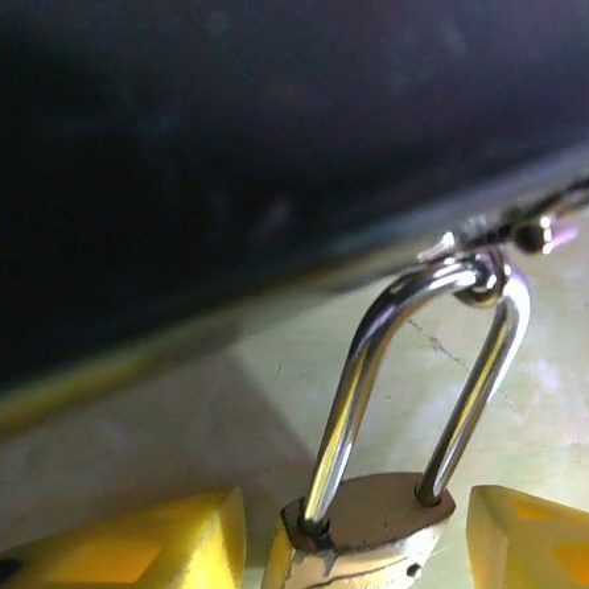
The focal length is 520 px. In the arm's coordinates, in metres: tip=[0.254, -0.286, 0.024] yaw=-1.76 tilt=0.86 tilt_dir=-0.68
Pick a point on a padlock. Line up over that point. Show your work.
Padlock: at (351, 551)
Where the gripper would land: (354, 478)
Offset right in the image ≈ -0.009 m
Offset up in the image ≈ -0.009 m
Image right, in the arm's axes = (cos(yaw), sin(yaw)) = (cos(-1.76), sin(-1.76)) = (-0.188, -0.982)
Image up, in the arm's axes = (-sin(yaw), cos(yaw)) = (0.982, -0.188)
Move = offset right × image right + offset up × image up = -0.009 × (-0.188, -0.982) + (-0.009) × (0.982, -0.188) = (-0.007, 0.011) m
Target = tip + move = (0.254, -0.286) + (-0.007, 0.011) = (0.247, -0.275) m
Distance to move = √((-0.007)² + 0.011²) = 0.013 m
Lined up to begin with (within 0.02 m)? 0.013 < 0.02, so yes
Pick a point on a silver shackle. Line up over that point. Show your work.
Silver shackle: at (371, 367)
Where the gripper would land: (354, 478)
Offset right in the image ≈ -0.014 m, after correcting for the viewing angle (in raw pixels, the point is right of the landing spot)
Offset up in the image ≈ 0.017 m
Image right, in the arm's axes = (cos(yaw), sin(yaw)) = (cos(-1.76), sin(-1.76)) = (-0.188, -0.982)
Image up, in the arm's axes = (-sin(yaw), cos(yaw)) = (0.982, -0.188)
Move = offset right × image right + offset up × image up = -0.014 × (-0.188, -0.982) + 0.017 × (0.982, -0.188) = (0.019, 0.011) m
Target = tip + move = (0.254, -0.286) + (0.019, 0.011) = (0.273, -0.275) m
Distance to move = √(0.019² + 0.011²) = 0.022 m
Lined up to begin with (within 0.02 m)? 0.022 ≥ 0.02, so no
